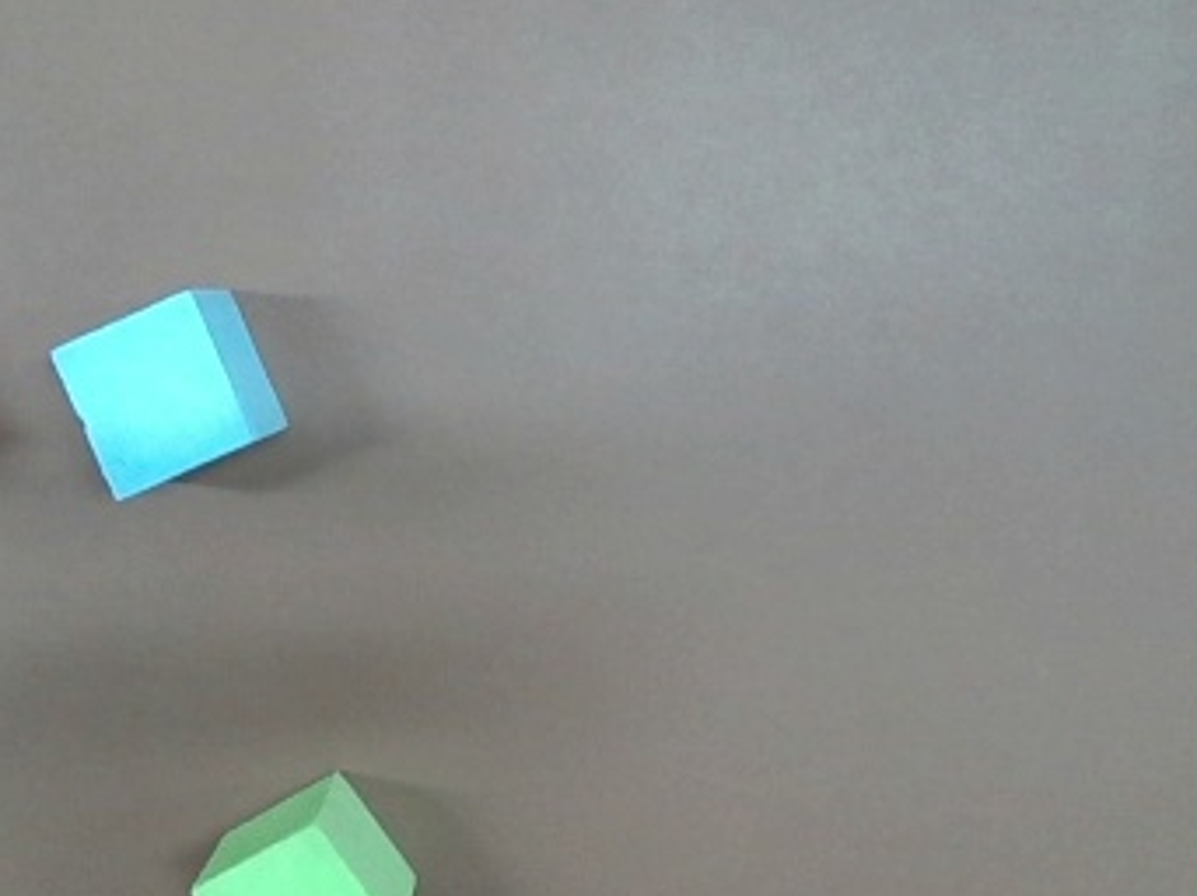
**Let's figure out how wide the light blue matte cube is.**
about 0.072 m

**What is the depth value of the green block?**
about 0.518 m

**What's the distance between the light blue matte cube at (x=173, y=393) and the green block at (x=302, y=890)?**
about 0.195 m

